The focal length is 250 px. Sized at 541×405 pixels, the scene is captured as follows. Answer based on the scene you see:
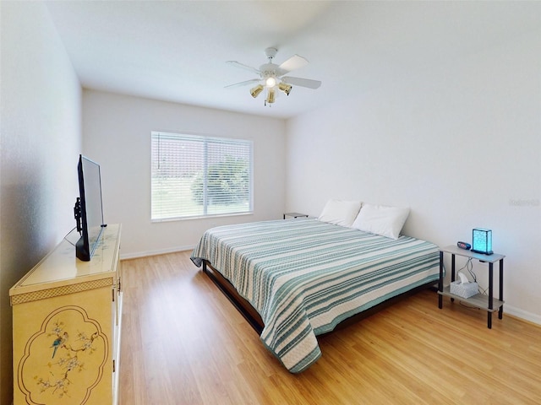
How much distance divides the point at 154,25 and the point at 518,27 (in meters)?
3.07

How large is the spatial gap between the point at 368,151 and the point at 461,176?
1.26 metres

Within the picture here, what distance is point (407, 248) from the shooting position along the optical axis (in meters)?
2.62

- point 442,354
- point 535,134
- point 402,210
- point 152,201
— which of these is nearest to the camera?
point 442,354

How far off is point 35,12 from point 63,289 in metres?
1.86

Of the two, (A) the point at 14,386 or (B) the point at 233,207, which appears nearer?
(A) the point at 14,386

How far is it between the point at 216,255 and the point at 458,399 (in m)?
2.29

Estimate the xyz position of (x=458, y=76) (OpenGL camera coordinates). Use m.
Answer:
(2.00, 1.34, -2.61)

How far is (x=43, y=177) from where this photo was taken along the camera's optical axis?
5.80 feet

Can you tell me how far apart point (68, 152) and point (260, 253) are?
2.27 m

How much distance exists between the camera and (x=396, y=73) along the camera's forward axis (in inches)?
118

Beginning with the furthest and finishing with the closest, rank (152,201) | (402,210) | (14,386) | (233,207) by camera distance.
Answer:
(233,207), (152,201), (402,210), (14,386)

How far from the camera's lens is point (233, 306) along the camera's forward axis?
2.48 metres

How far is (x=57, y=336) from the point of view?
43.4 inches

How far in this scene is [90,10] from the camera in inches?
74.8

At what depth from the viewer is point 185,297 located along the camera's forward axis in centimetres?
267

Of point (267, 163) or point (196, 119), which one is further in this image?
point (267, 163)

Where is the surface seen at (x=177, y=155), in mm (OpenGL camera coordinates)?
(-1602, 805, -4227)

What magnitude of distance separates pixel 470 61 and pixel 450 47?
33 cm

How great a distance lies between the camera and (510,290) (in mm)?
2322

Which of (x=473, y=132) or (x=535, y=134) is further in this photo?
(x=473, y=132)

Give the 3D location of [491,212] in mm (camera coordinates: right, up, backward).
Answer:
(2177, -96, -2426)

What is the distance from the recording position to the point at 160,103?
13.1ft
